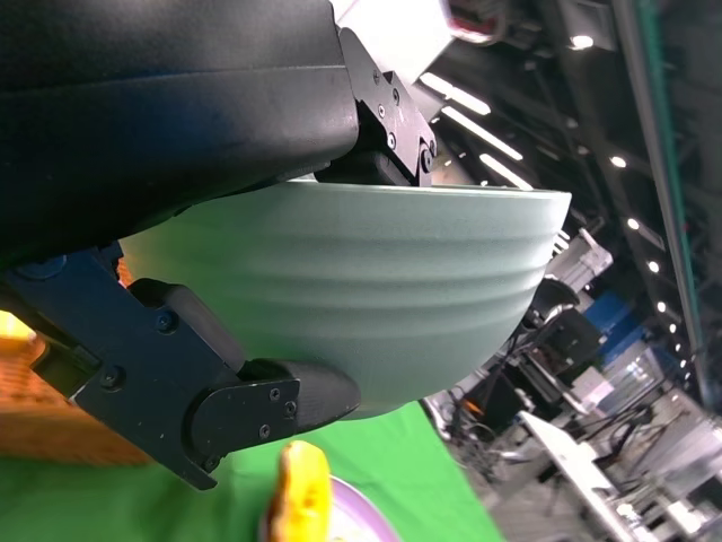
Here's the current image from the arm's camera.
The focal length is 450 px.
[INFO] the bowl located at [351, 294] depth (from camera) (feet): 0.3
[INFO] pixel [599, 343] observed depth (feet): 10.9
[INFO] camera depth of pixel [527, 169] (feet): 19.1
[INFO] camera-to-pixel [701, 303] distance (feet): 18.2
